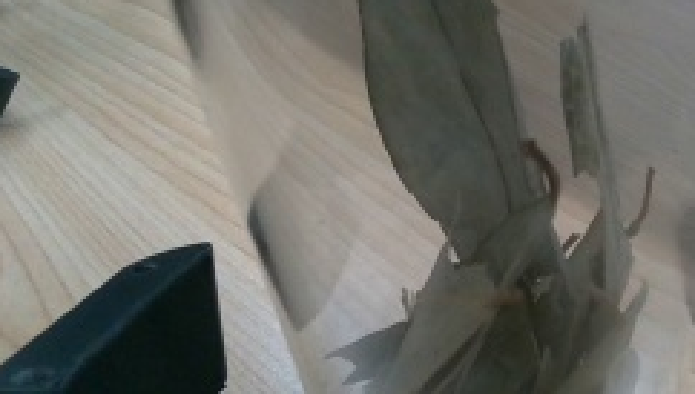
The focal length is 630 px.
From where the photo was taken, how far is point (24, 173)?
22.8 cm

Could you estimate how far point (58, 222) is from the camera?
20.9 centimetres

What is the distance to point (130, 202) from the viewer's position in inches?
8.33

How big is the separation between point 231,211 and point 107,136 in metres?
0.07

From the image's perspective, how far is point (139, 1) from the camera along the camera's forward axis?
31.3cm

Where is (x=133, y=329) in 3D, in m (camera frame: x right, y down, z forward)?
(-0.024, 0.015, 0.076)

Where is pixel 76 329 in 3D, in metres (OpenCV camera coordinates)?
(-0.030, 0.015, 0.075)

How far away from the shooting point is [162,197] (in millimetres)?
212

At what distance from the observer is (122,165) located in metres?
0.23

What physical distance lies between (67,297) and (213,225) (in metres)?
0.04

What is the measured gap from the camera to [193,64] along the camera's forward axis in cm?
24.7

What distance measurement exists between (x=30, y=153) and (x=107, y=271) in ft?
0.23

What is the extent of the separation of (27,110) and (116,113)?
0.04 m

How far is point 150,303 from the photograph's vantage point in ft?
0.26

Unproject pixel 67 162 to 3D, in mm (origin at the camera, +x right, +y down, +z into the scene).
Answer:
(-94, -11, 231)

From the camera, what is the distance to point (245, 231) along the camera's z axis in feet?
0.64
